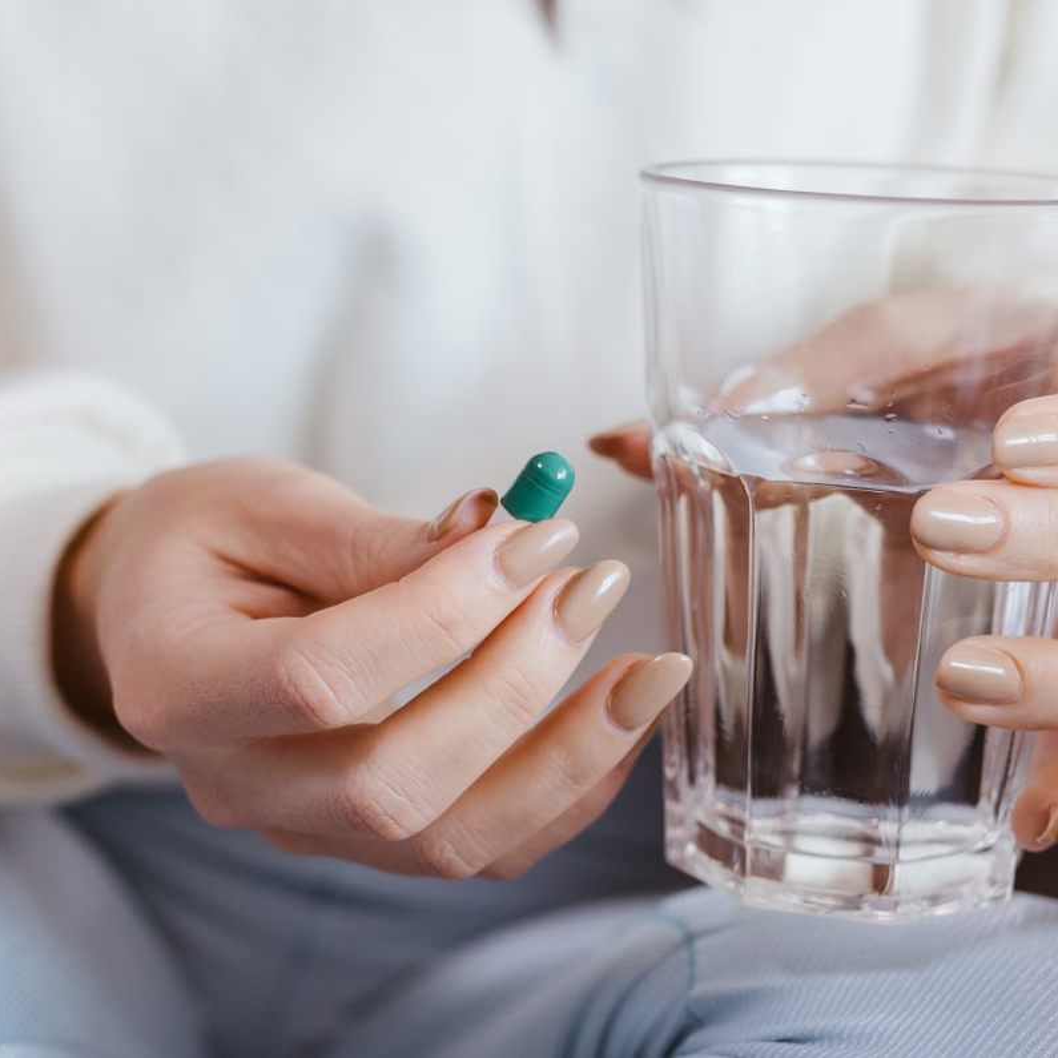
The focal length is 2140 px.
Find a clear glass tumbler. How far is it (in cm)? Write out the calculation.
Pixel: (829, 487)
Endpoints: (809, 909), (886, 168)
Size in pixels = √((886 - 809)² + (909 - 168)²) = 745 px
Real size ≈ 12.3 cm
Distance from the camera = focal length × real size / size in pixels = 2140 × 12.3 / 745 = 35.3 cm
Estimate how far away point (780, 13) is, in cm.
48.0
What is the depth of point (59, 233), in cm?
49.3
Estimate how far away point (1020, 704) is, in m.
0.345
